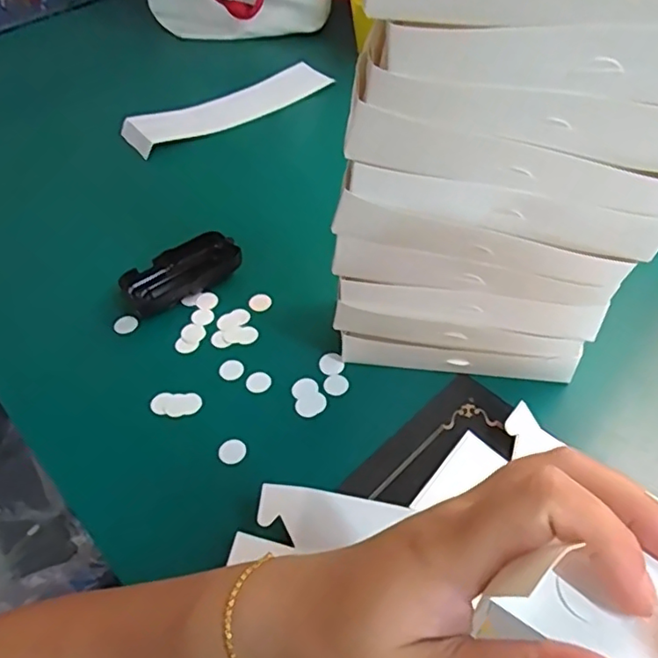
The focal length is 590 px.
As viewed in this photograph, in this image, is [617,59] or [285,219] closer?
[617,59]

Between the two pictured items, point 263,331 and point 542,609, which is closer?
point 542,609

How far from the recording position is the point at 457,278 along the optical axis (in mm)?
392

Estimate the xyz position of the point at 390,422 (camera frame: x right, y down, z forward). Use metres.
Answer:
(0.048, 0.073, 0.458)

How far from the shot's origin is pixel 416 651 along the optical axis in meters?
0.18

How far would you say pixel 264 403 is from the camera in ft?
1.55

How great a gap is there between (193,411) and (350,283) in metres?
0.17

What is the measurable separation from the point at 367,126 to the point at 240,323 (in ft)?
0.86

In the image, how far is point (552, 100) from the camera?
0.897 feet

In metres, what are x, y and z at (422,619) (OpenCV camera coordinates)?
(0.029, 0.092, 0.185)

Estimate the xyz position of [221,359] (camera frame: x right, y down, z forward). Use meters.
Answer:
(-0.092, 0.026, 0.504)

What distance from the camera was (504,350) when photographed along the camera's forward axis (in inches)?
17.39

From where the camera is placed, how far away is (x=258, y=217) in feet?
2.79

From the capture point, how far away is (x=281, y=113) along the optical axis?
77.6 centimetres

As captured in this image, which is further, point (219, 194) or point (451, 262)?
point (219, 194)

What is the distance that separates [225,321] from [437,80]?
0.31 meters

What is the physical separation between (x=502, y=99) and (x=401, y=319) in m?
0.19

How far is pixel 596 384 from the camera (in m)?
0.65

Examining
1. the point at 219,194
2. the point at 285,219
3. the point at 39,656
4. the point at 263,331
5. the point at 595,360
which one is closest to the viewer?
the point at 39,656

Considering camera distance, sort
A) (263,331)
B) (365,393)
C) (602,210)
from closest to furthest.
1. (602,210)
2. (365,393)
3. (263,331)

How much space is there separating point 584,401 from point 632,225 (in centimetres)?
37.7

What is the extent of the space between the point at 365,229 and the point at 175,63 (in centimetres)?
77.3

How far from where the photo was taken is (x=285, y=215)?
87.3 cm
